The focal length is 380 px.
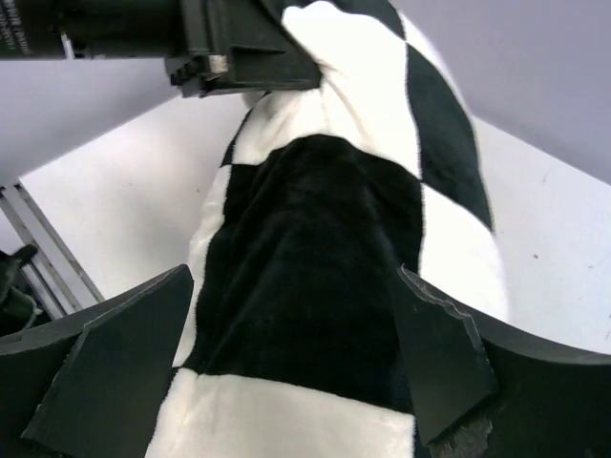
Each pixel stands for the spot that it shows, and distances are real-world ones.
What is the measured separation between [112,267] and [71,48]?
1.354 feet

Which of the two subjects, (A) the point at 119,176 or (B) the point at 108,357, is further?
(A) the point at 119,176

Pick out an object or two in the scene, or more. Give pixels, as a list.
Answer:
- pillowcase (314, 259)

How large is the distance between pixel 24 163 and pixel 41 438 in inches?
31.46

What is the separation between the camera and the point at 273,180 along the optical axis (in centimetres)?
24.0

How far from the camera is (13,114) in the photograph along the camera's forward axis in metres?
0.63

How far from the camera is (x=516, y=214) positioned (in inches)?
22.78

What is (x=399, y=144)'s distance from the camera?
245mm

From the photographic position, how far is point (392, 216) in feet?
0.75

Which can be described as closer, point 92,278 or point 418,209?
point 418,209

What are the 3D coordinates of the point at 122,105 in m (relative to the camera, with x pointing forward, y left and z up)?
(0.754, 0.373, 0.263)

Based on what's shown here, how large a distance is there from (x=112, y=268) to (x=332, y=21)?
1.490 feet

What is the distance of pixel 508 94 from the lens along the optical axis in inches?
25.97

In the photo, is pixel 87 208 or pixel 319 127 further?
pixel 87 208

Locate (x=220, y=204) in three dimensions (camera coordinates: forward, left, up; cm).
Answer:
(26.1, 6.0, 2.1)

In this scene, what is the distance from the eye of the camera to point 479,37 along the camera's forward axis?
0.64 metres

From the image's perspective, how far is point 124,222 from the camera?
58.8 cm

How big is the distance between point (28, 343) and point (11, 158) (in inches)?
30.72
